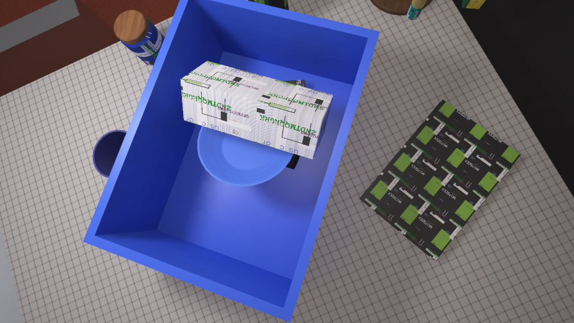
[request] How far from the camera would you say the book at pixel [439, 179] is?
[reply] The book at pixel [439, 179] lies at roughly 54.8 cm from the camera.
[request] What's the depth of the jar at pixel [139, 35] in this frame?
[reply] Looking through the camera, the jar at pixel [139, 35] is about 56.0 cm away.
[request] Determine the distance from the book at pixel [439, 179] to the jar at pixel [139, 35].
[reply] The Euclidean distance from the book at pixel [439, 179] to the jar at pixel [139, 35] measures 58.1 cm.
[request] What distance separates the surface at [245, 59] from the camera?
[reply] The surface at [245, 59] lies at roughly 63.7 cm from the camera.
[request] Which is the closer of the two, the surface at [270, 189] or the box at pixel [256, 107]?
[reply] Looking at the surface at [270, 189] and the box at pixel [256, 107], the camera sits closer to the box at pixel [256, 107].
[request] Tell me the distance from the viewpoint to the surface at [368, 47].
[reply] The range from the camera to the surface at [368, 47] is 43.8 cm.
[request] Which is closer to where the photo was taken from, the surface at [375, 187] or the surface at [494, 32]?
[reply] From the camera's viewpoint, the closer of the surface at [375, 187] and the surface at [494, 32] is the surface at [375, 187].
